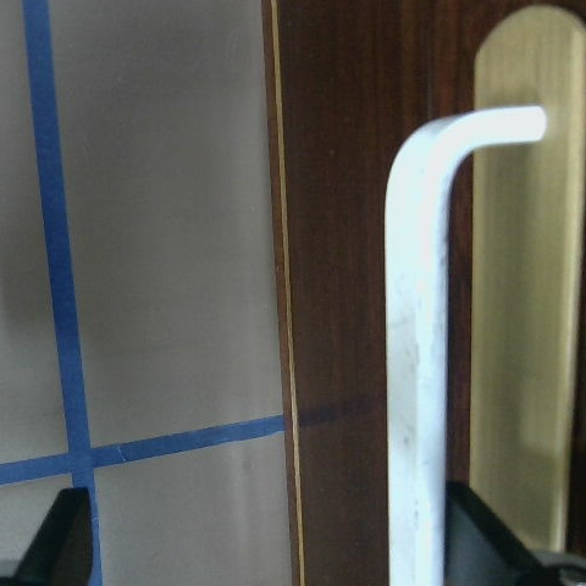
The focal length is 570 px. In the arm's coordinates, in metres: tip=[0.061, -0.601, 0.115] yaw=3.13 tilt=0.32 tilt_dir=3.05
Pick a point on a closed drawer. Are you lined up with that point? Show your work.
Closed drawer: pixel (344, 244)
Where the gripper would land: (164, 382)
Offset right in the image: about 0.057 m
Offset up in the image: about 0.068 m
Image right, in the arm's axes = (cos(yaw), sin(yaw)) = (cos(3.13), sin(3.13)) = (-1.000, 0.012)
Image up, in the arm's axes = (-sin(yaw), cos(yaw)) = (-0.012, -1.000)
Move = offset right * image right + offset up * image up = 0.057 * (-1.000, 0.012) + 0.068 * (-0.012, -1.000) = (-0.058, -0.067) m
Target = tip + move = (0.061, -0.601) + (-0.058, -0.067) = (0.003, -0.668) m
Length of the move = sqrt((-0.058)^2 + (-0.067)^2) = 0.089 m
Lined up (within 0.02 m)? 0.089 >= 0.02, so no
